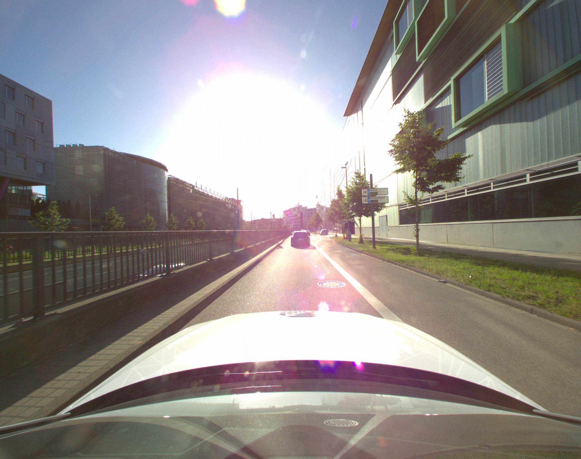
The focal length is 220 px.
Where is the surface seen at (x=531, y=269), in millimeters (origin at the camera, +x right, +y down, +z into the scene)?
(6890, 1182, 6334)

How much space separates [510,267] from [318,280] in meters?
5.87

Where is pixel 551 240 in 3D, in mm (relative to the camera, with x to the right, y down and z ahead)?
(11130, 519, 9431)

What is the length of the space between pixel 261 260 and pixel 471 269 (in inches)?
324

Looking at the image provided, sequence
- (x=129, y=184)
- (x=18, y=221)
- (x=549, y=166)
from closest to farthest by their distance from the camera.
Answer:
(x=549, y=166), (x=18, y=221), (x=129, y=184)

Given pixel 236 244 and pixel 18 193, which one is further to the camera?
pixel 18 193

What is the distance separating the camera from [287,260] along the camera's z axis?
1087cm

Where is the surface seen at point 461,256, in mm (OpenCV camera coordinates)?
(7106, 1178, 9231)

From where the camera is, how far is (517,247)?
10872 mm

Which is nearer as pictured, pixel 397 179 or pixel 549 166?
pixel 549 166

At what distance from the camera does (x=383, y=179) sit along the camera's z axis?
2757 centimetres

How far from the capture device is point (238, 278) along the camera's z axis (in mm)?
6851

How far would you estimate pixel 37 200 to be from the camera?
146 feet

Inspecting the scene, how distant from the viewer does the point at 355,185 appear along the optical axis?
19.4 metres

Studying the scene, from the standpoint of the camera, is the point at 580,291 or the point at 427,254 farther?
the point at 427,254

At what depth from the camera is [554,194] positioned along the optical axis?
15.5 meters

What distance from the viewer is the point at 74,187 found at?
5221cm

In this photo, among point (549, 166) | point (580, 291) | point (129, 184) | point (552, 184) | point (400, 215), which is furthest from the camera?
point (129, 184)

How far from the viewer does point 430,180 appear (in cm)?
1026

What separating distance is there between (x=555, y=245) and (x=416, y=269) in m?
7.09

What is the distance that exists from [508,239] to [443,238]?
5.07 m

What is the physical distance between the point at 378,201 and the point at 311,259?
7.48 meters

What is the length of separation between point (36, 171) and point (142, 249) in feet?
185
